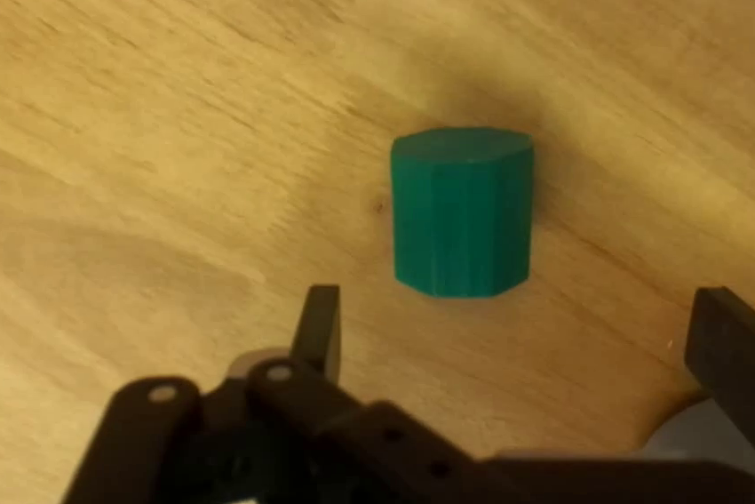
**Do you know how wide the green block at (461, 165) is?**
About 3.6 centimetres.

